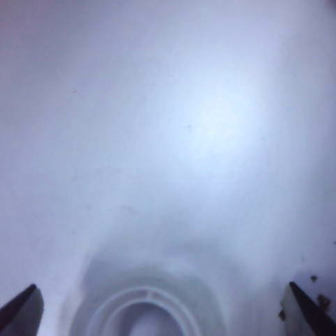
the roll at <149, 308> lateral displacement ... left: 0.006 meters
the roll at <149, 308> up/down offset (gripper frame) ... down: 0.013 meters
